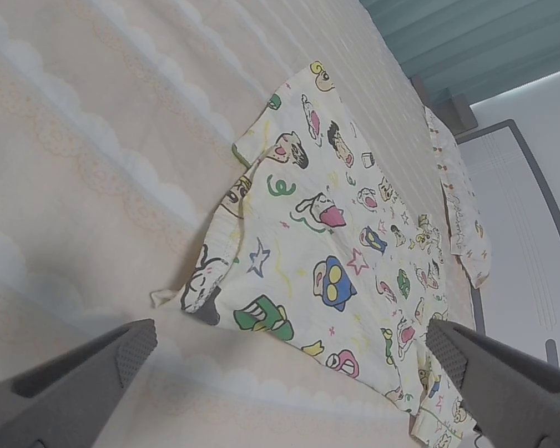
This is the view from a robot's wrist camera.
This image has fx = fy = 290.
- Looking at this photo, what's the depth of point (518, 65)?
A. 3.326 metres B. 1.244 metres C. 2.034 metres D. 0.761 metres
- B.
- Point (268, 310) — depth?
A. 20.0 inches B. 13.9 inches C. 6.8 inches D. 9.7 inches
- C.
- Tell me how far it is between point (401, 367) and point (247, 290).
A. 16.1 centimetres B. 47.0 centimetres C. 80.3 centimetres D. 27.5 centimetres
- D.
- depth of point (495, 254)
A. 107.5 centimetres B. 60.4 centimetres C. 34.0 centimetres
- A.
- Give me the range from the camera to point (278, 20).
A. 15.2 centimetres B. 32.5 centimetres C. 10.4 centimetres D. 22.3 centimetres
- B.
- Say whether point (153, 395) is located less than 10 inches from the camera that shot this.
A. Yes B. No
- A.
